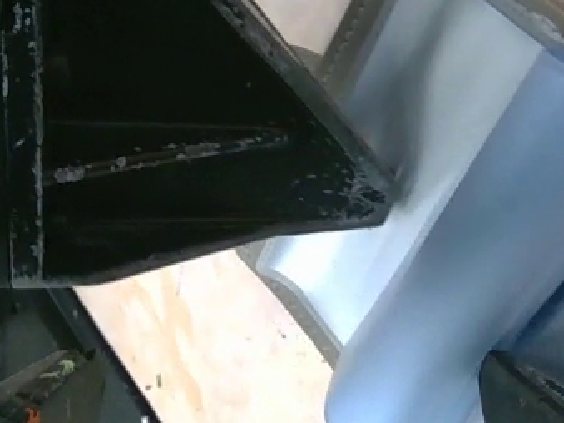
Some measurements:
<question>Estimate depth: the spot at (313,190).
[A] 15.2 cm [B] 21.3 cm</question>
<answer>A</answer>
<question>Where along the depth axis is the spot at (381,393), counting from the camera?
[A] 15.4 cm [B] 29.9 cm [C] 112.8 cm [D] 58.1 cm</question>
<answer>A</answer>
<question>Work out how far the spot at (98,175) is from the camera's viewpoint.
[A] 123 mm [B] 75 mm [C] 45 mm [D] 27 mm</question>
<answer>A</answer>
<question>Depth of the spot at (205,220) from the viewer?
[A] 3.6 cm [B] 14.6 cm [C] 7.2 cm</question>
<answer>B</answer>
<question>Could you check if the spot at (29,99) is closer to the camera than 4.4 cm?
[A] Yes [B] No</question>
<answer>B</answer>
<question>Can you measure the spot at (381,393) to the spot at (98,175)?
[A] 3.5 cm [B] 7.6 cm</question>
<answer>B</answer>
